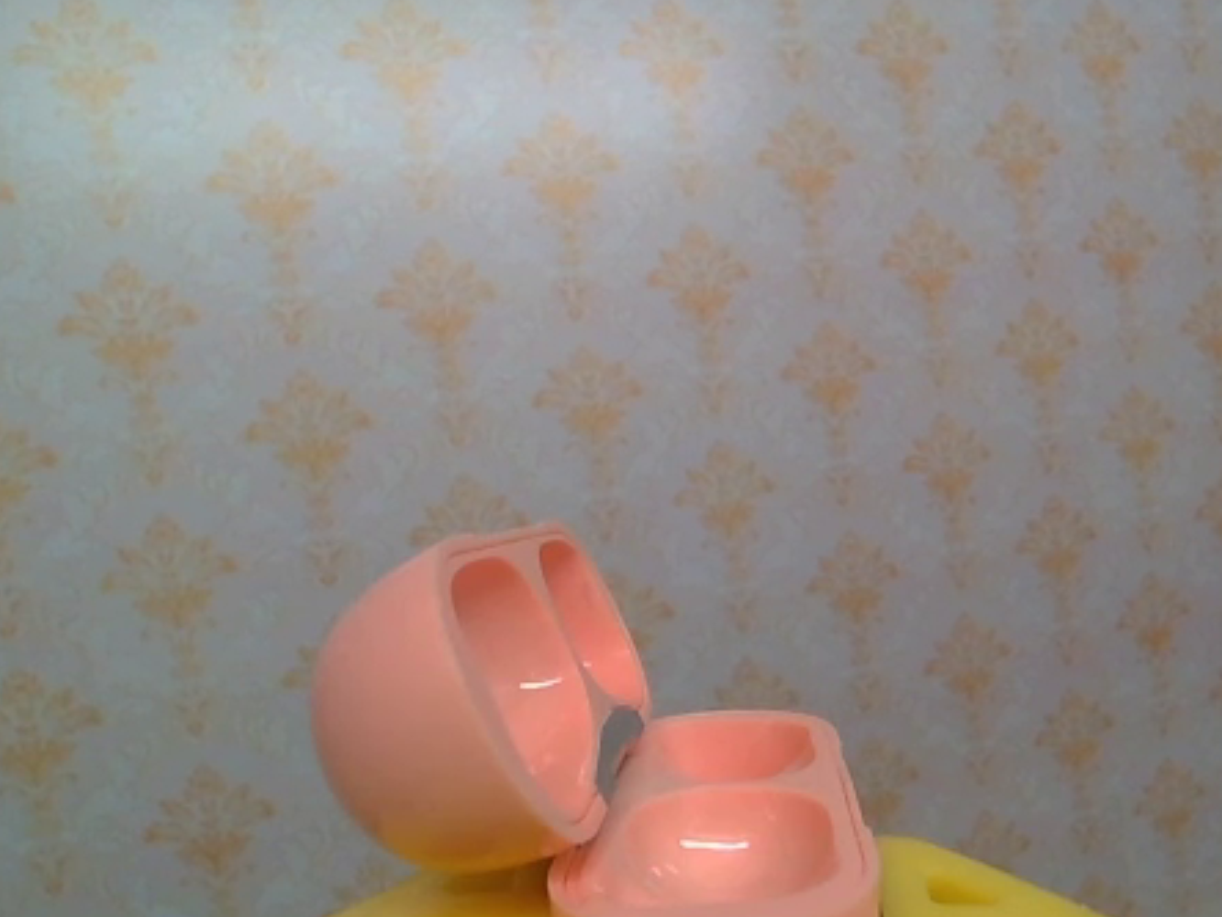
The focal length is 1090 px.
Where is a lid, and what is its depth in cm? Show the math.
Pixel: (483, 695)
Edge pixels: (407, 562), (552, 853)
Size in pixels = √((552 − 407)² + (853 − 562)²) = 325 px
Actual size ≈ 2.3 cm
Distance = focal length × actual size ÷ size in pixels = 1090 × 2.3 ÷ 325 = 7.7 cm
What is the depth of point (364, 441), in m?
0.548
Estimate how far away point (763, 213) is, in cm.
61.2
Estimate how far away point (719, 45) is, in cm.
60.1
